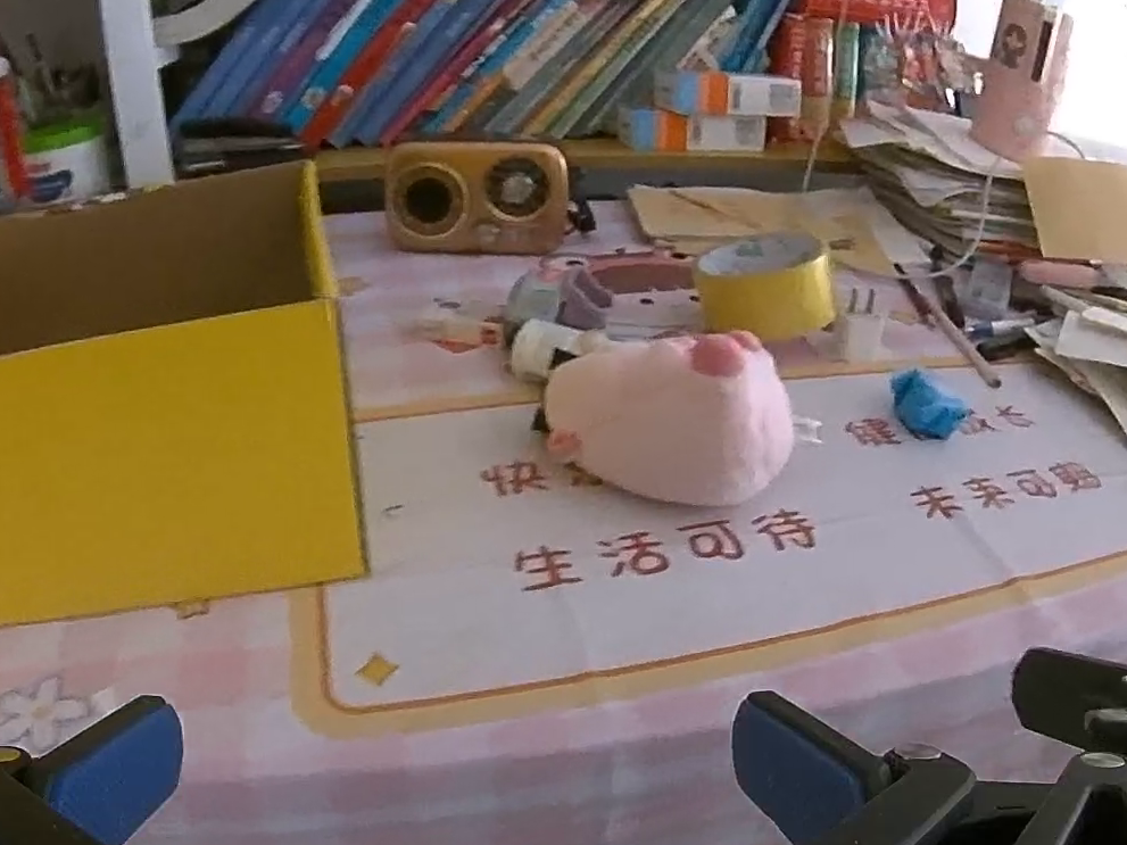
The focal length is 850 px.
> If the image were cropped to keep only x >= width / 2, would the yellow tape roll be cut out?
No.
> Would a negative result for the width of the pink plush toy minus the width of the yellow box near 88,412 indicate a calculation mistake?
No.
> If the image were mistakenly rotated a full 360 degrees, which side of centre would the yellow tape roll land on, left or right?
Right.
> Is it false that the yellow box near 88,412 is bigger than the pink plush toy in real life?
No.
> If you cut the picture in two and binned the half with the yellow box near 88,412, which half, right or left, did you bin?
Left.
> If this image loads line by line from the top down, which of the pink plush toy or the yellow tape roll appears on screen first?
The yellow tape roll.
